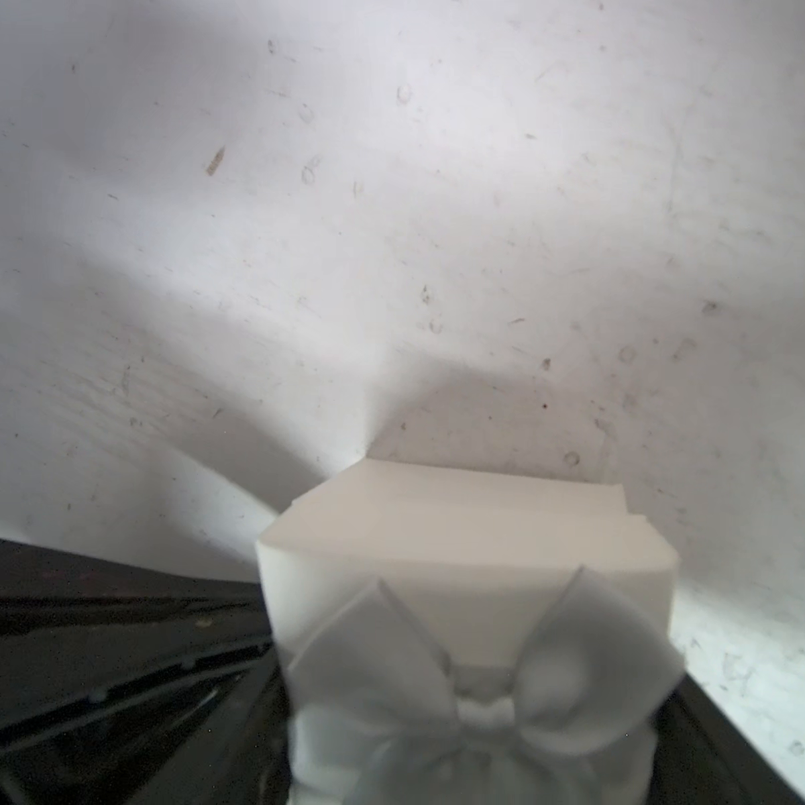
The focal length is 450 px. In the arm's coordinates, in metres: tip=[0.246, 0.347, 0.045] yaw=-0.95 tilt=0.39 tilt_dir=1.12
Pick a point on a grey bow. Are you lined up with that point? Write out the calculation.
Grey bow: at (504, 750)
Where the gripper would land: (470, 655)
Offset right in the picture ≈ 0.010 m
Offset up in the picture ≈ 0.002 m
Picture right, in the arm's axes = (cos(yaw), sin(yaw)) = (cos(-0.95), sin(-0.95)) = (0.582, -0.813)
Picture up, in the arm's axes = (-sin(yaw), cos(yaw)) = (0.813, 0.582)
Move = offset right × picture right + offset up × picture up = 0.010 × (0.582, -0.813) + 0.002 × (0.813, 0.582) = (0.007, -0.007) m
New position = tip + move = (0.246, 0.347) + (0.007, -0.007) = (0.253, 0.340) m
Length of the move = √(0.007² + (-0.007)²) = 0.010 m
Lined up (within 0.02 m)? 0.010 < 0.02, so yes
